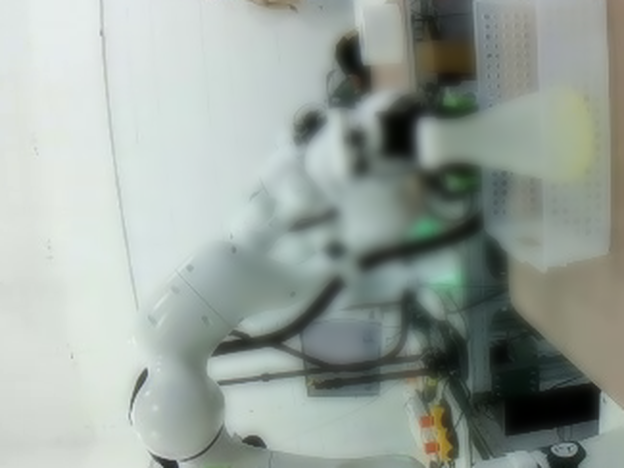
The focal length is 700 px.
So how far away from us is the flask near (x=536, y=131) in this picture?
The flask near (x=536, y=131) sits about 0.64 metres away.
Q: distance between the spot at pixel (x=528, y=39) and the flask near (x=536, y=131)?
Close to 0.20 metres.
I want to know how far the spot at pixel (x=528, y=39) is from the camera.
Maybe 0.78 metres.
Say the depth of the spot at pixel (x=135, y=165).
Roughly 4.25 metres from the viewpoint.
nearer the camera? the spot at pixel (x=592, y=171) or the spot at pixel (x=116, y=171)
That's the spot at pixel (x=592, y=171).
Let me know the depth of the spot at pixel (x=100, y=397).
Roughly 4.45 metres from the viewpoint.
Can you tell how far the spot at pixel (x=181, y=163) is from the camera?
Depth: 4.27 metres.
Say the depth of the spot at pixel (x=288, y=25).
Looks like 4.19 metres.
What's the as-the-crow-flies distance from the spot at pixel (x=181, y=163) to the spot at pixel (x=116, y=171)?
~0.42 metres
